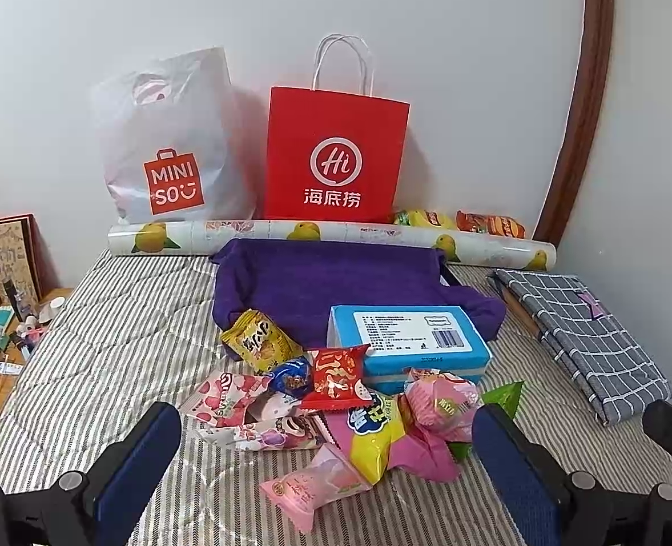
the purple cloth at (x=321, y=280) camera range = 0.515 meters
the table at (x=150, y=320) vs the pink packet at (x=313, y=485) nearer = the pink packet
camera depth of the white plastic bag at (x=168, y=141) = 0.463 meters
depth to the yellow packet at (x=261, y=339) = 0.322 meters
